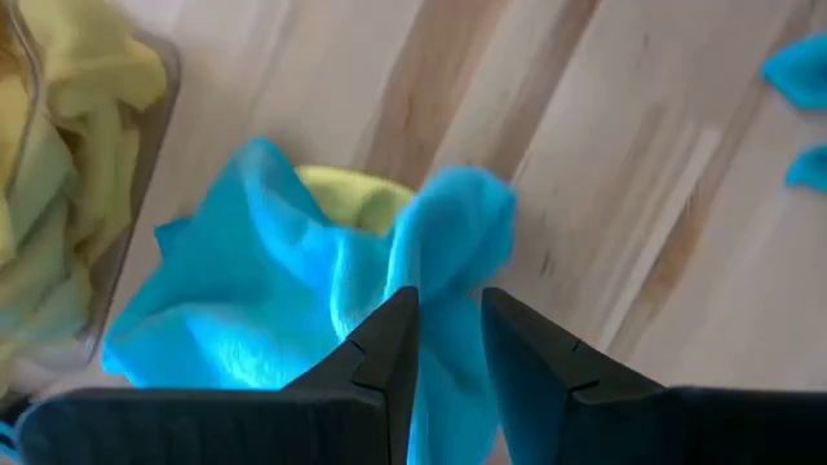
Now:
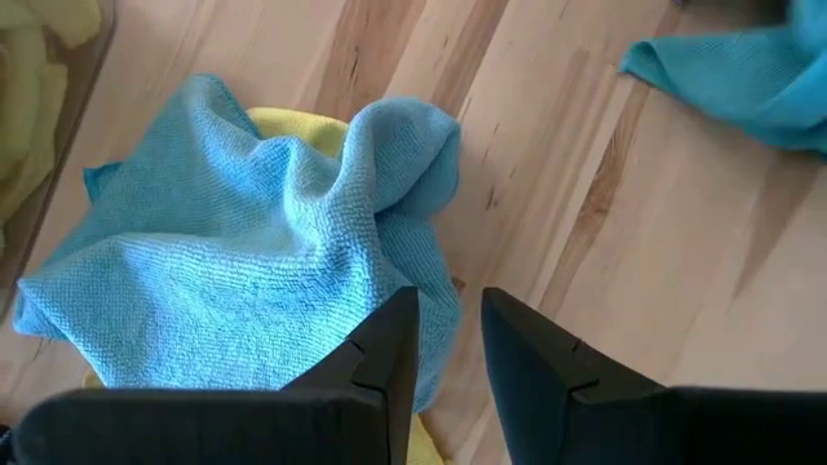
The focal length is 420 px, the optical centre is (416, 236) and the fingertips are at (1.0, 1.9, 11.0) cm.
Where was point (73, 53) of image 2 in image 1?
[143, 115]
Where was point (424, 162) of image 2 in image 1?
[474, 244]
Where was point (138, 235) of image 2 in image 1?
[203, 308]
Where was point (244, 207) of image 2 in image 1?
[297, 285]
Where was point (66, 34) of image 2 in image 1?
[136, 102]
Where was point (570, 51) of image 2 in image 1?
[644, 107]
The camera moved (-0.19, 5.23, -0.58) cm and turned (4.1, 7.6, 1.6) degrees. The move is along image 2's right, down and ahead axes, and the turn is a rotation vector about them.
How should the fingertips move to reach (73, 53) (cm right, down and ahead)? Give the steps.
In image 1: (143, 115)
Lens distortion: small
Corrected for the turn = (143, 115) rotated by (-4.1, -7.6, -1.6) degrees = (59, 145)
Disparity in y = 145 − 53 = 92 px
Pixels from centre = 145 − 236 = -91 px
Depth = (focal length × move down − pixels from centre × move ahead) ÷ disparity = (420 × 5.23 − (-91) × (-0.58)) ÷ 92 = (2196.6 − 52.78) ÷ 92 = 2143.82 ÷ 92 = 23.3 cm
Right of the camera ≈ -19.3 cm
Down from the camera ≈ -10.3 cm
Offset = (right, down, depth) − fingertips = (-19.3, -10.3, 23.3) − (1.0, 1.9, 11.0) = (-20.3, -12.2, 12.3) cm
Would closing now pinch that exact spot? no
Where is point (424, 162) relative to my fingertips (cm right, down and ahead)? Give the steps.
In image 1: (474, 244)
Lens distortion: small
Corrected for the turn = (474, 244) rotated by (-4.1, -7.6, -1.6) degrees = (419, 273)
Disparity in y = 273 − 162 = 111 px
Pixels from centre = 273 − 236 = 37 px
Depth = (focal length × move down − pixels from centre × move ahead) ÷ disparity = (420 × 5.23 − 37 × (-0.58)) ÷ 111 = (2196.6 − (-21.46)) ÷ 111 = 2218.06 ÷ 111 = 20.0 cm
Right of the camera = (x − centre x) × depth ÷ focal length = (424 − 416) × 20.0 ÷ 420 = 0.4 cm
Down from the camera = (y − centre y) × depth ÷ focal length = (162 − 236) × 20.0 ÷ 420 = -3.5 cm
Offset = (right, down, depth) − fingertips = (0.4, -3.5, 20.0) − (1.0, 1.9, 11.0) = (-0.6, -5.4, 9.0) cm
Would closing now pinch that exact spot? no
